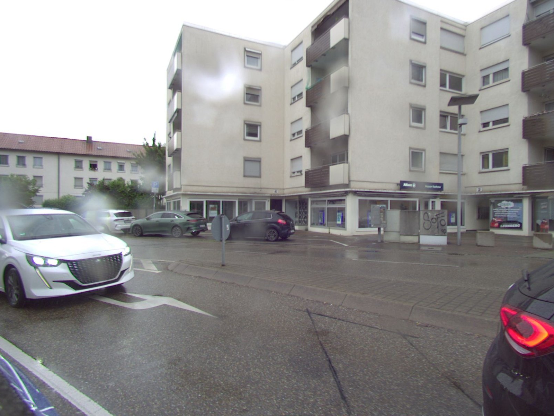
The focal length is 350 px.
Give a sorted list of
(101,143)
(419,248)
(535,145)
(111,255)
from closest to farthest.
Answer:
(111,255)
(419,248)
(535,145)
(101,143)

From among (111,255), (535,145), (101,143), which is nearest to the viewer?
(111,255)

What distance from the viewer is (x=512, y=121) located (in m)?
20.9

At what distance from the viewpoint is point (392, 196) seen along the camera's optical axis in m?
21.1

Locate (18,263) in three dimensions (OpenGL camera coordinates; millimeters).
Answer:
(-3709, -769, -5140)

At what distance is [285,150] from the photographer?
27806 mm

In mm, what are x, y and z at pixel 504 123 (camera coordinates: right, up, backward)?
(17496, 6324, -25780)

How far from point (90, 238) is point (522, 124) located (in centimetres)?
2377

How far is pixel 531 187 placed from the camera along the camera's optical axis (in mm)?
19920

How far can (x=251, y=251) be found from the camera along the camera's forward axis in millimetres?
12906

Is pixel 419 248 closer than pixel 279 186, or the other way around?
pixel 419 248

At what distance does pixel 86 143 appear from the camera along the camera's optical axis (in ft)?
186

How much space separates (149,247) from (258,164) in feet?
46.7

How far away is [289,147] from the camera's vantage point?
89.0ft

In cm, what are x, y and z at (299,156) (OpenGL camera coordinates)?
(169, 374, -2559)

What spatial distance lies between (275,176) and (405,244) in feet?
47.2

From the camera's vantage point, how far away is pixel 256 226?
1681cm

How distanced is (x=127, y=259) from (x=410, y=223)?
495 inches

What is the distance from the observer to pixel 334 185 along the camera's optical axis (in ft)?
68.0

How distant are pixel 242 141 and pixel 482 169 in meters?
17.2

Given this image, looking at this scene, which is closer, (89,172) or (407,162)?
(407,162)

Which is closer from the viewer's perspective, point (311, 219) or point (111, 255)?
point (111, 255)

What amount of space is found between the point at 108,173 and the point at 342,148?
144 feet
